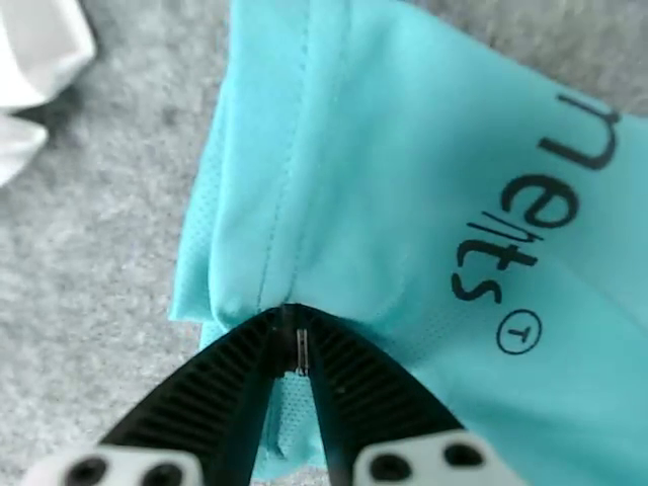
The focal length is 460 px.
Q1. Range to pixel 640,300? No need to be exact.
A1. 11 cm

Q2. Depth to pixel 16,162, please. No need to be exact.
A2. 9 cm

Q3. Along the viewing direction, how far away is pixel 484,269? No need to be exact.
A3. 11 cm

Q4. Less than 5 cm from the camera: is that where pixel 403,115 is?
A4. No

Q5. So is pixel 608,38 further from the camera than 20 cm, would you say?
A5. No

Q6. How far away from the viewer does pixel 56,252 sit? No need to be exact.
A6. 11 cm

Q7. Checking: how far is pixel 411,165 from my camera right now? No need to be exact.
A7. 10 cm

